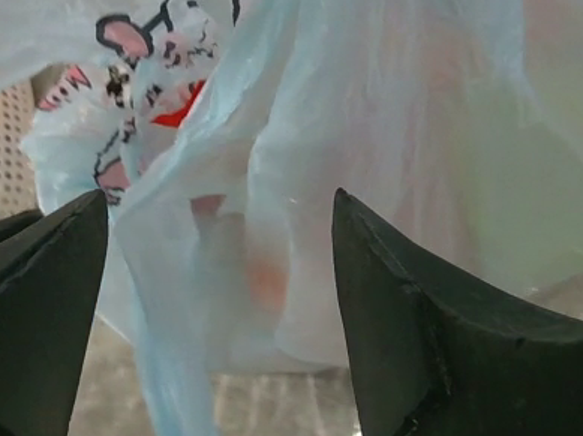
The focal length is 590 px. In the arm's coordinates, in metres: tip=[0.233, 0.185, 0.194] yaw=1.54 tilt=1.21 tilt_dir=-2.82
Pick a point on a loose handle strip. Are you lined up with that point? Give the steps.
Loose handle strip: pixel (174, 382)
Spot straight below the gripper: (451, 230)
Error right in the picture ~ -0.117 m
Error up in the picture ~ -0.070 m
Picture right, in the arm's axes = (cos(yaw), sin(yaw)) = (cos(1.54), sin(1.54)) = (0.031, 1.000)
Picture up, in the arm's axes = (-sin(yaw), cos(yaw)) = (-1.000, 0.031)
Move = error right * picture right + error up * picture up = -0.117 * (0.031, 1.000) + (-0.070) * (-1.000, 0.031) = (0.066, -0.119) m
Goal = tip + move = (0.233, 0.185) + (0.066, -0.119) = (0.299, 0.066) m
Length of the move = sqrt(0.066**2 + (-0.119)**2) = 0.136 m
Lined up (within 0.02 m)? 0.136 >= 0.02, so no
